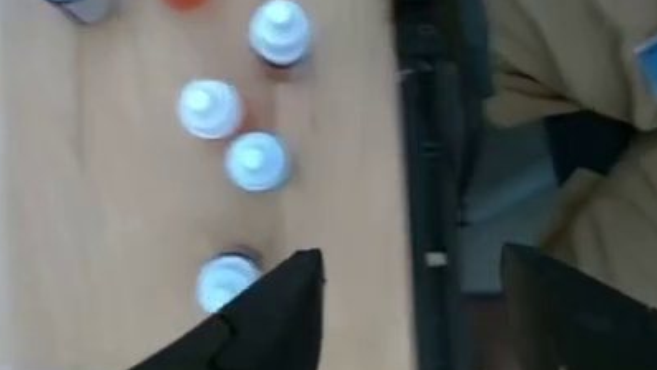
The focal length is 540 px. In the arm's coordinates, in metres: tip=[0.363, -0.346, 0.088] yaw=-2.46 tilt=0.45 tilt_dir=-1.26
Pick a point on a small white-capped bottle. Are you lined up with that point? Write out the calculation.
Small white-capped bottle: pixel (210, 109)
Going straight down, the gripper lands at: (346, 234)
Error right in the image: about -0.045 m
Error up in the image: about 0.037 m
Image right, in the arm's axes = (cos(yaw), sin(yaw)) = (cos(-2.46), sin(-2.46)) = (-0.777, -0.630)
Image up, in the arm's axes = (-sin(yaw), cos(yaw)) = (0.630, -0.777)
Move = error right * image right + error up * image up = -0.045 * (-0.777, -0.630) + 0.037 * (0.630, -0.777) = (0.058, 0.000) m
Target = tip + move = (0.363, -0.346) + (0.058, 0.000) = (0.421, -0.346) m
Length of the move = sqrt(0.058^2 + 0.000^2) = 0.058 m
Lined up (within 0.02 m)? 0.058 >= 0.02, so no
